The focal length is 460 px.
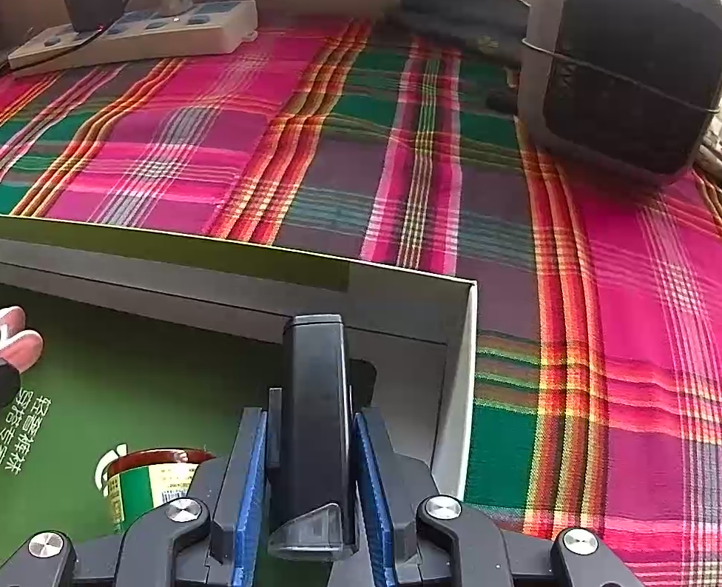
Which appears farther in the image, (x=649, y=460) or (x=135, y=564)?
(x=649, y=460)

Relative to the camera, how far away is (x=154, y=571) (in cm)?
5.6

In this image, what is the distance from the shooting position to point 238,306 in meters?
0.154

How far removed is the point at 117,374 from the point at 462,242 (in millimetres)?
148

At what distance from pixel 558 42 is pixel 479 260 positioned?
12.4 cm

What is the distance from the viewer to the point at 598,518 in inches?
4.84

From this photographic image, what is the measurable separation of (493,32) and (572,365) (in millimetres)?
285

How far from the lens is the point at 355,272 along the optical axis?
135 mm

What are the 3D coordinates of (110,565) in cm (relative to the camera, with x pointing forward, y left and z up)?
(6.0, 4.2, -4.7)

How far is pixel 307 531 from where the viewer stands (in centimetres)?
9.4

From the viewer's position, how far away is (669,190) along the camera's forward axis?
0.238m

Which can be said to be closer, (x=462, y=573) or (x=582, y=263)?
(x=462, y=573)

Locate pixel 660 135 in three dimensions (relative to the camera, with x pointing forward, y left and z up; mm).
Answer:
(199, -166, 86)

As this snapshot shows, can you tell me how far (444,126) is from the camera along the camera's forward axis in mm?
252

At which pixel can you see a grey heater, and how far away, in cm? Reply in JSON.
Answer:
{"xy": [623, 48], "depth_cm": 17.6}

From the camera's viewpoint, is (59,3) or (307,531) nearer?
(307,531)

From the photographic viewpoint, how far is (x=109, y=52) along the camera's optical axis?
12.24 inches

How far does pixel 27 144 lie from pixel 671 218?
412mm
